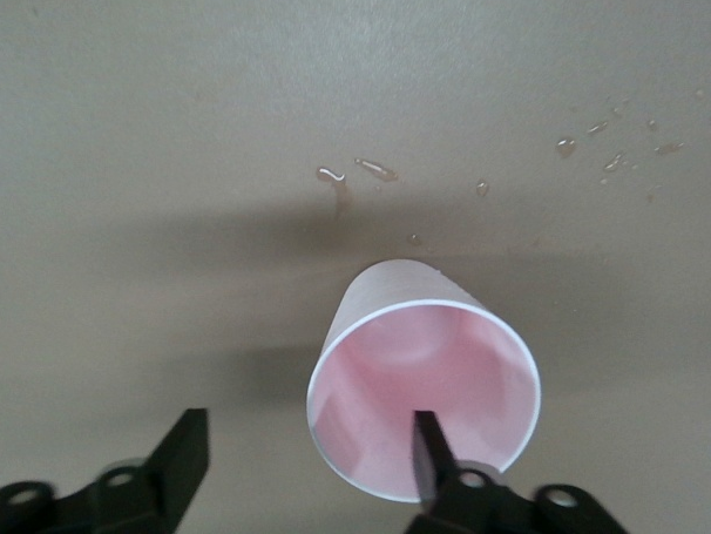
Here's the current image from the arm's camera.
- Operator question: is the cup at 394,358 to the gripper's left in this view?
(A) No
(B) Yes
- (A)
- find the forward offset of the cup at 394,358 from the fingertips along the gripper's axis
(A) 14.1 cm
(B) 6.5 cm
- (B)
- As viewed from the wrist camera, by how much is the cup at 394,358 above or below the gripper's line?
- up: 0.6 cm
